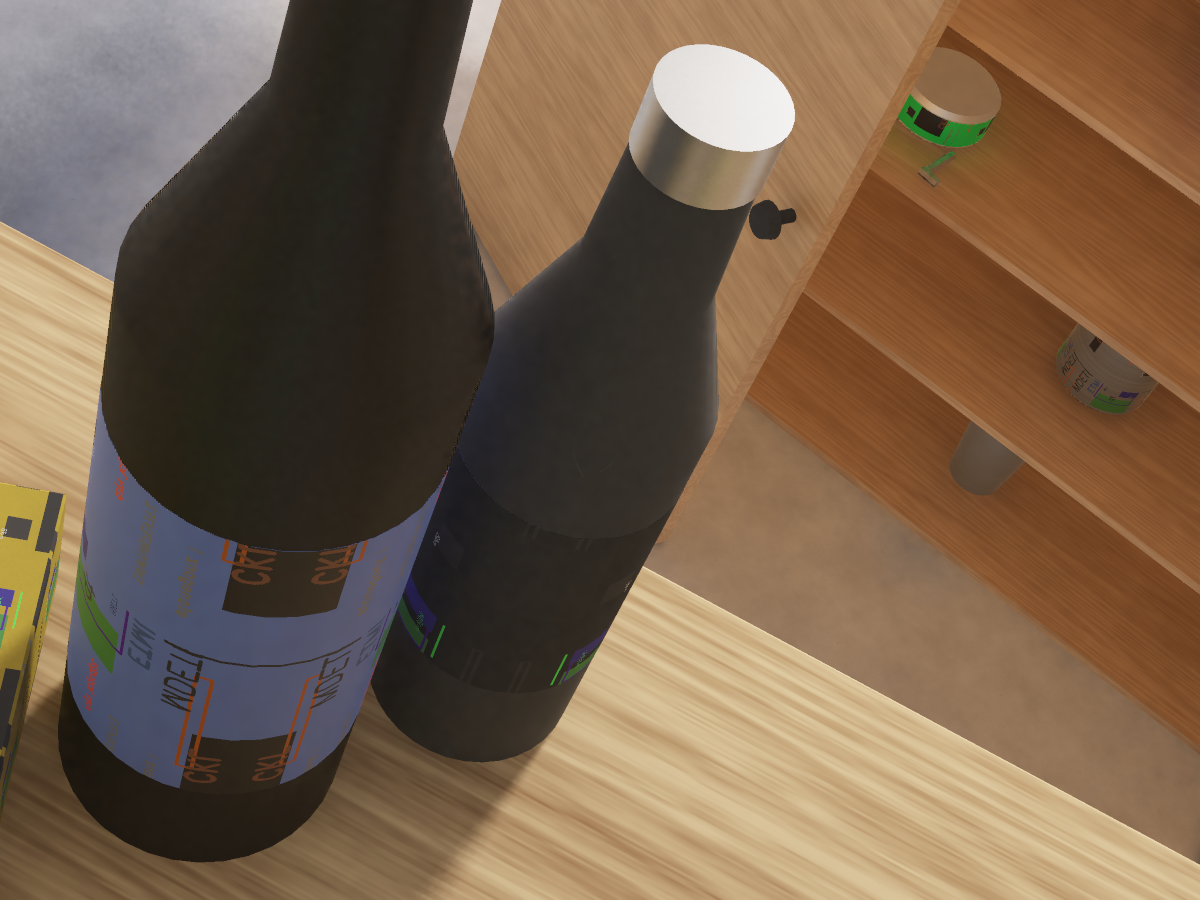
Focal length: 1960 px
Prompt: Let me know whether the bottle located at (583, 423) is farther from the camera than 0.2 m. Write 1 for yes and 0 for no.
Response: 1

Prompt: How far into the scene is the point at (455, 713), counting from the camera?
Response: It's 0.533 m away.

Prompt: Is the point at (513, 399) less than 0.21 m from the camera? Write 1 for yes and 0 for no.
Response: 0

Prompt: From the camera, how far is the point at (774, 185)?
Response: 1.366 m or so.

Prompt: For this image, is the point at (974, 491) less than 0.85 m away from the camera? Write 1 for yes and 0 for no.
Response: 0

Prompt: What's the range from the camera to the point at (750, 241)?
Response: 1.407 m, roughly.

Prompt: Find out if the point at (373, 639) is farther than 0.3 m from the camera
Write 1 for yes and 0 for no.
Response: 1

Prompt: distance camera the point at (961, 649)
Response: The point at (961, 649) sits about 1.658 m away.

